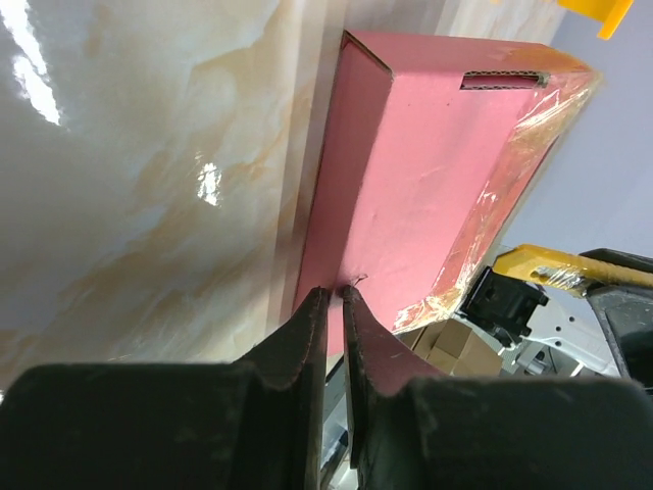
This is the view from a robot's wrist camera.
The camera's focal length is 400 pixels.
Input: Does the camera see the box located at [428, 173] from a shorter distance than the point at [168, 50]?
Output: no
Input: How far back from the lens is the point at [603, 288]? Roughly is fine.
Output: 18 cm
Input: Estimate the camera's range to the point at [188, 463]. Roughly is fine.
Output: 3 cm
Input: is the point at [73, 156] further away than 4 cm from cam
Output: yes
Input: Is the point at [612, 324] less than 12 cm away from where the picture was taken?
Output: no
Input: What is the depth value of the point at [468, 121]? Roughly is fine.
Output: 12 cm
